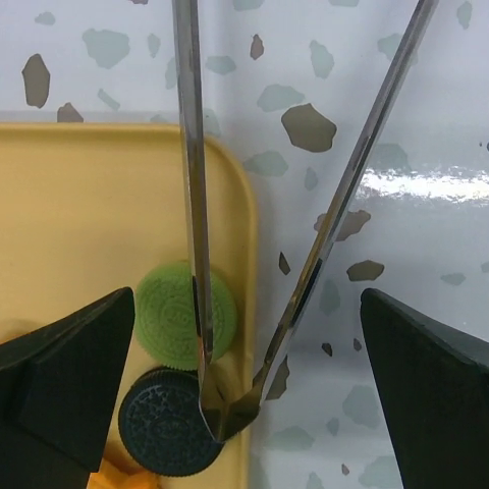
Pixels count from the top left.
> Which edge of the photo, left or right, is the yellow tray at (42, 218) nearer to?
Left.
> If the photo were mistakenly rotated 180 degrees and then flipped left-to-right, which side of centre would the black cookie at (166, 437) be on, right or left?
Left.
